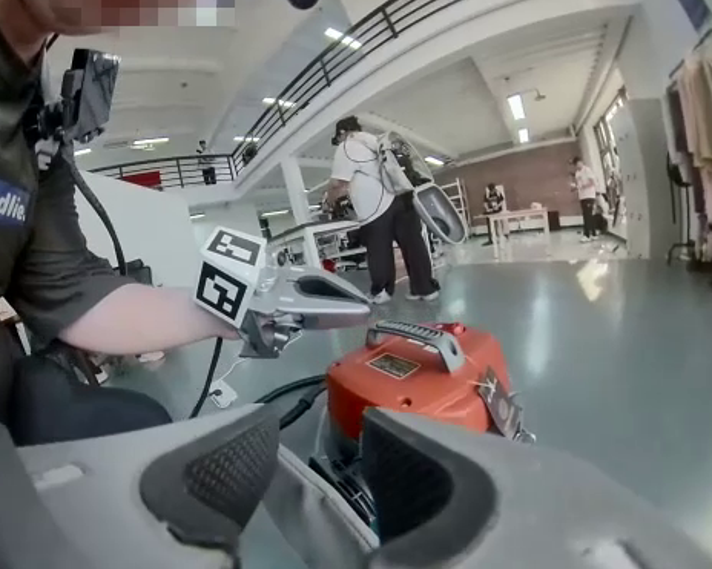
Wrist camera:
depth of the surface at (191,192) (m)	4.34
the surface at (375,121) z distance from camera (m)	3.44
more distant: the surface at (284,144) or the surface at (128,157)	surface at (128,157)
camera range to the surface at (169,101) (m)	4.31
